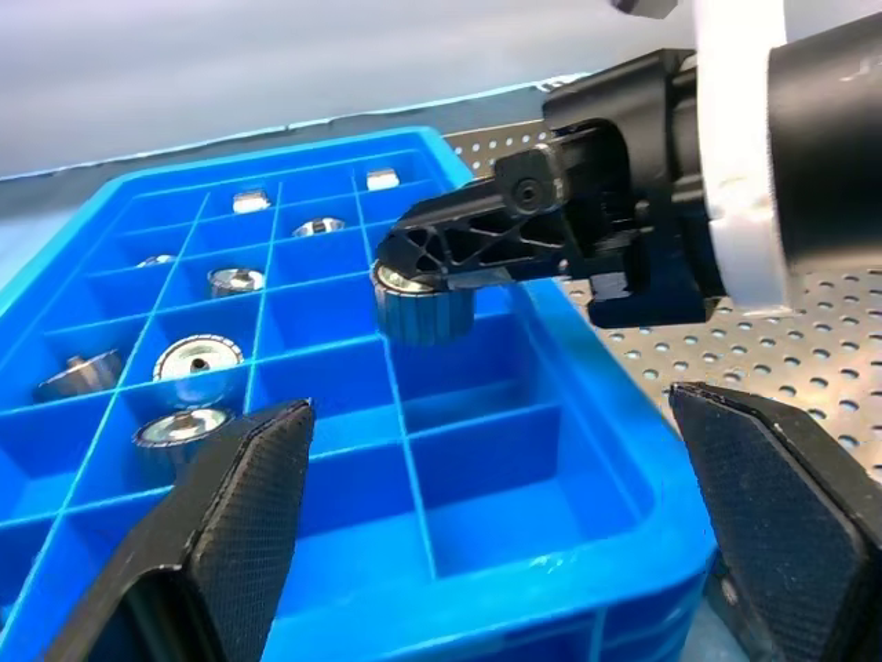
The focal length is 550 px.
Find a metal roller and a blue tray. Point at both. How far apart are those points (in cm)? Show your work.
Metal roller: pixel (415, 313), depth ≈ 17.5 cm
Blue tray: pixel (503, 509), depth ≈ 19.3 cm
Offset in the image plane ≈ 7.5 cm
Depth offset = 19.3 - 17.5 = 1.8 cm
Total distance = √(offset in the image plane² + depth offset²) = √(7.5² + 1.8²) = 7.7 cm
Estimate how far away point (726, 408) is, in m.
0.088
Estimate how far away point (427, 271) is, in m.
0.166
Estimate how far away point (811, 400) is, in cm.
23.0
